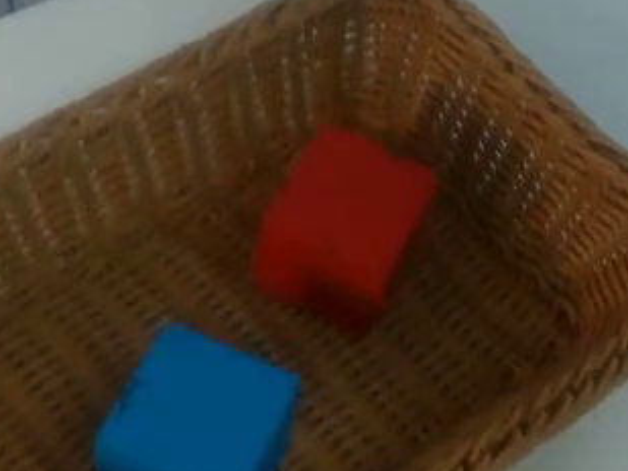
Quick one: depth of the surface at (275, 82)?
Approximately 490 millimetres.
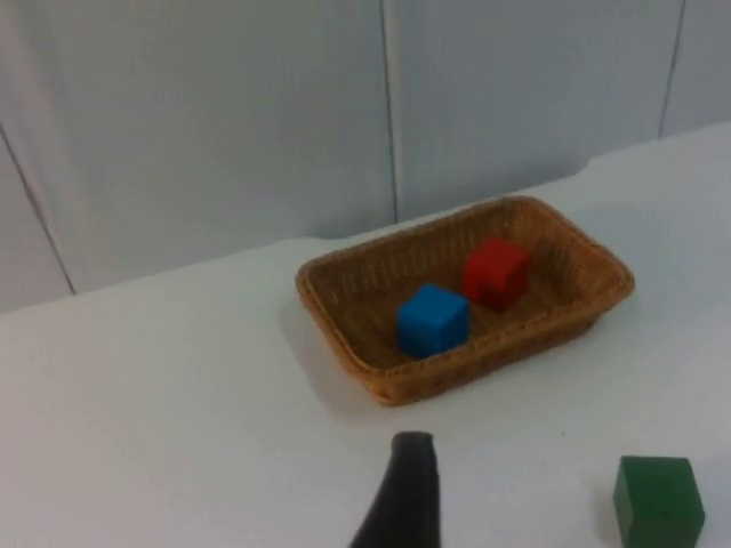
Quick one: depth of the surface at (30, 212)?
Approximately 723 millimetres.
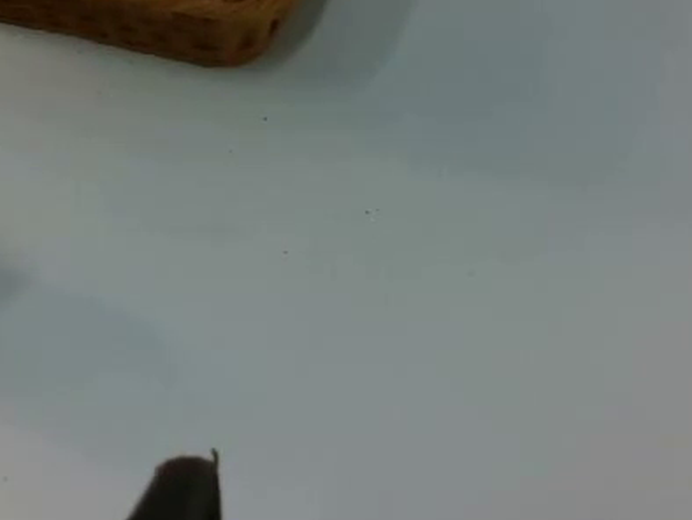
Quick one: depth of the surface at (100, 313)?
Approximately 474 millimetres.
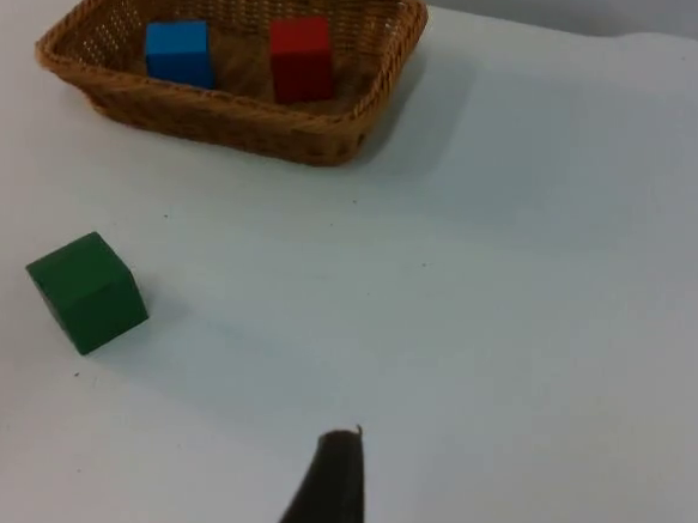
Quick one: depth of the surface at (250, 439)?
Approximately 428 millimetres.
